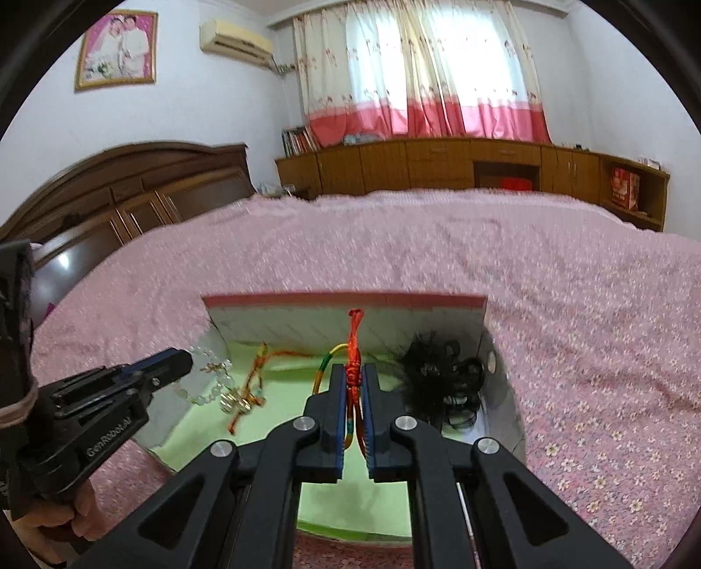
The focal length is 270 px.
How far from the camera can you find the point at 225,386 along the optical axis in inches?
9.48

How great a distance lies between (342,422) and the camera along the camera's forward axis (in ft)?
0.272

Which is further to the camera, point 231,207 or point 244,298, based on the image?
point 231,207

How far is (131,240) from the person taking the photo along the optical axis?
84.5cm

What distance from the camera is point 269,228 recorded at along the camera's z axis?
2.321 ft

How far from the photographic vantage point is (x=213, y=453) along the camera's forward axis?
0.061m

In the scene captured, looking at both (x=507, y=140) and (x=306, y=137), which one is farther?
(x=306, y=137)

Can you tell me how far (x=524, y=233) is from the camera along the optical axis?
384 millimetres

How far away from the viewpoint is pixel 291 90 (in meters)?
1.995

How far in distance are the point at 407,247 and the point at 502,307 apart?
194mm

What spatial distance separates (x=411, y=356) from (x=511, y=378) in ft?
0.262

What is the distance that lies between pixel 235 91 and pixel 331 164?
1.057 metres

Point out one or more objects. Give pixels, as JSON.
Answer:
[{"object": "red-and-rainbow cord bracelet", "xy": [354, 363]}]

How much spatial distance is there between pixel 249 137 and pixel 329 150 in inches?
26.48

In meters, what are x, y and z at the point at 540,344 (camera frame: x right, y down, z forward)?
(0.185, 0.039, 0.215)

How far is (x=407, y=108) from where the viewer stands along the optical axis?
1.844 m

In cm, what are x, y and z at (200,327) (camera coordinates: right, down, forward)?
(-23.0, 3.5, 36.5)

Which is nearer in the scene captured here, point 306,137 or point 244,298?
point 244,298
